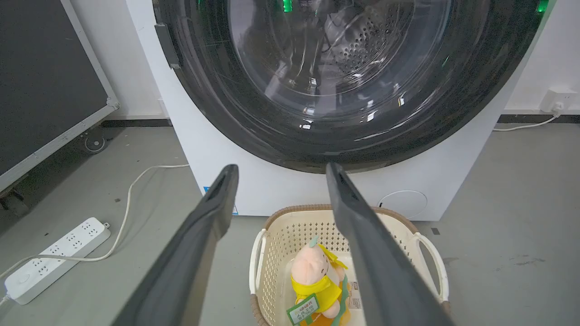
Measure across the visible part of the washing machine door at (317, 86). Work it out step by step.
Actual span ≈ 46.8 cm
Endpoints: (183, 86), (502, 86)
Apparent span = 502 − 183 = 319 px
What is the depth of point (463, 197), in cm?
63.7
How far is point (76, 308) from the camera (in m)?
0.48
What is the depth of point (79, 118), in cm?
85.4
